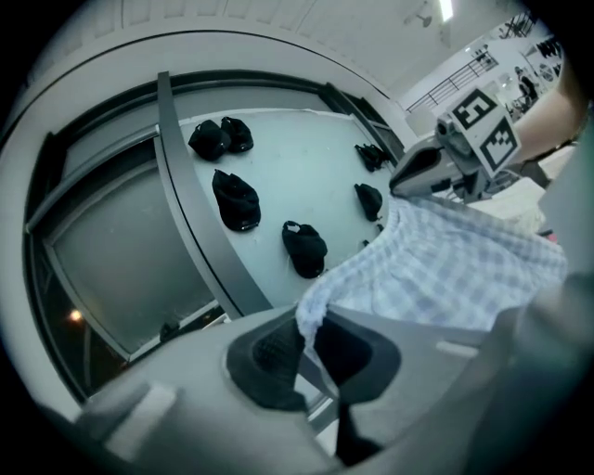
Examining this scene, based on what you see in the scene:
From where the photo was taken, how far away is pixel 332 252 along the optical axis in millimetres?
639

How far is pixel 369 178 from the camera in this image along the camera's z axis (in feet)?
3.207

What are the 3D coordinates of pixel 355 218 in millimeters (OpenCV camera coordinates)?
(303, -97, 774)

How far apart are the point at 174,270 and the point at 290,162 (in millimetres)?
696

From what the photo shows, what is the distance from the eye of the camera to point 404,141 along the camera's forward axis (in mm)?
1555

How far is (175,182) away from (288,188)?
434 millimetres

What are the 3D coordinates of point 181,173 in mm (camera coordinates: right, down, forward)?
(-368, -189, 326)

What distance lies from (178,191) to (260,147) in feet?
1.459

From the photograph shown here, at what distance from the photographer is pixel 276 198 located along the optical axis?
1.897 feet

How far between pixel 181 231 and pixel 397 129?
2613 mm

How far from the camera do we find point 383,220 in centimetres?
91.2

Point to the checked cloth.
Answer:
[445,269]

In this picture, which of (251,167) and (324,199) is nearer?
(251,167)

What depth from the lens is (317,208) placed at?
2.185 feet

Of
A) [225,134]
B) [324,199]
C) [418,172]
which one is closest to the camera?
[418,172]

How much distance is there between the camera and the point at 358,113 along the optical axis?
1.140 metres

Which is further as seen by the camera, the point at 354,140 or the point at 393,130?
the point at 393,130

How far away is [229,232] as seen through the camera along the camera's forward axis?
18.14 inches
